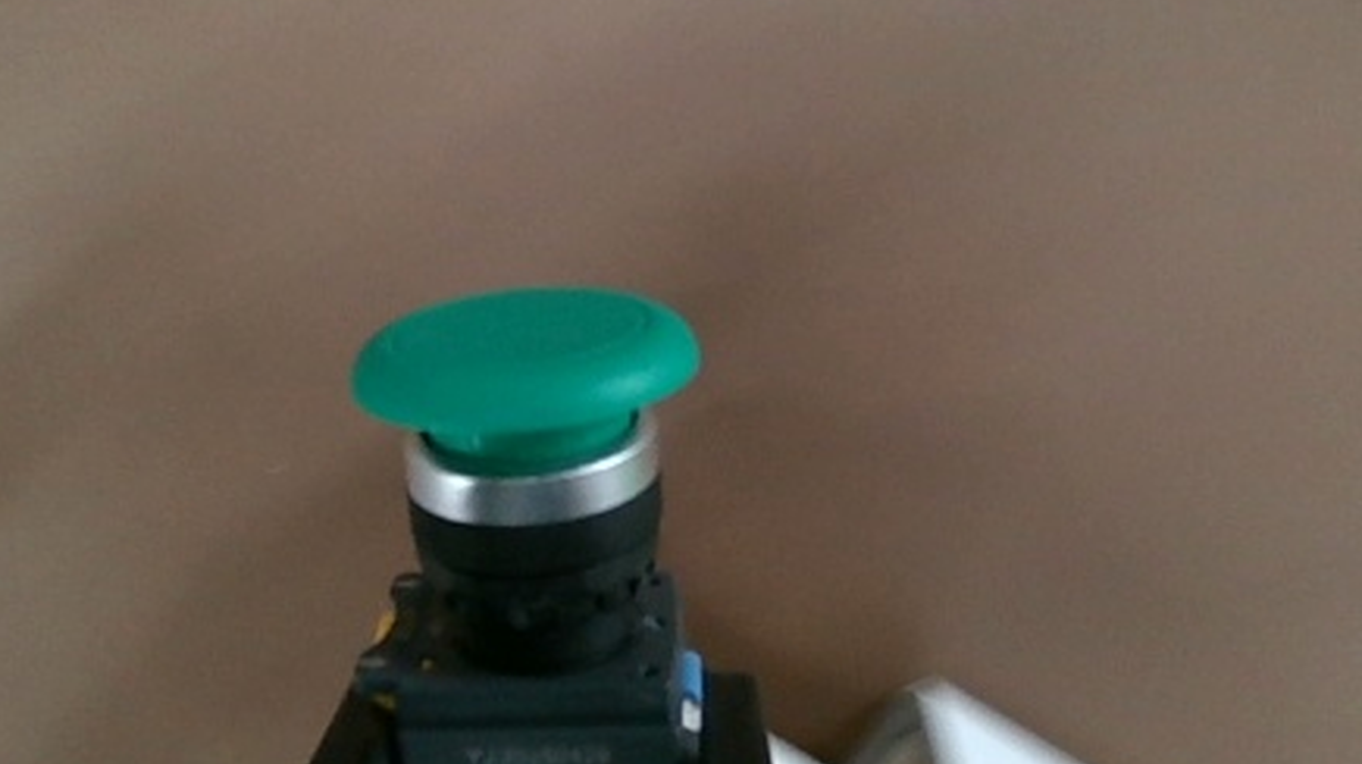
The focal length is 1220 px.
### Guess how far the green-capped button is from the lens. I need it in centimetres. Leave out the unit.
12.7

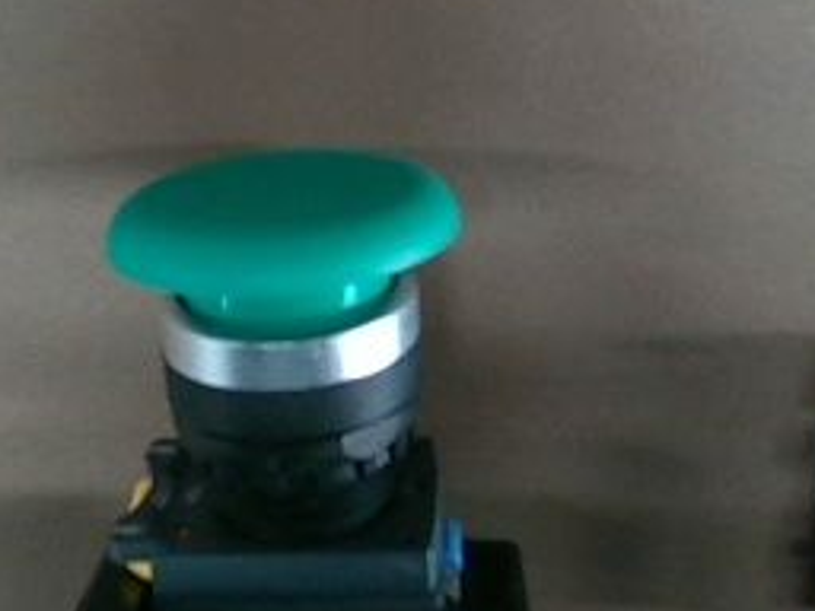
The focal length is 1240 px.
### Guess how far the green-capped button is from the lens. I need it in centimetres. Leave out the unit.
12.6

